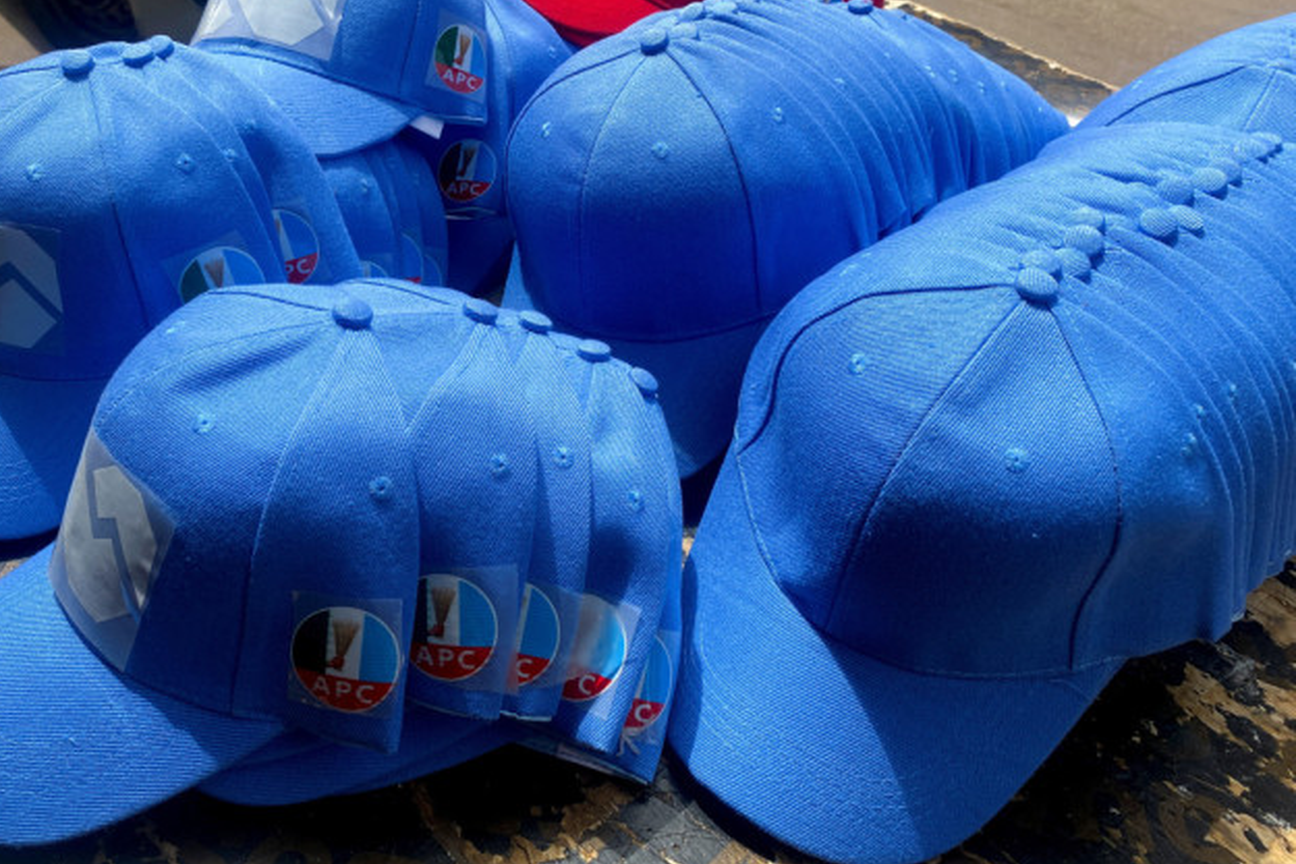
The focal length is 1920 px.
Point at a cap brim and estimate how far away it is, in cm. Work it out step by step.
Position in the image: (844, 717)
Opposite edges: (683, 635), (1006, 800)
Apparent size = √((1006 - 683)² + (800 - 635)²) = 363 px
Physical size ≈ 15.9 cm
Distance = focal length × physical size / apparent size = 1920 × 15.9 / 363 = 84.1 cm
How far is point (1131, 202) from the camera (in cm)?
85.4
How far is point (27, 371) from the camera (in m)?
0.94
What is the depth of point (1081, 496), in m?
0.79
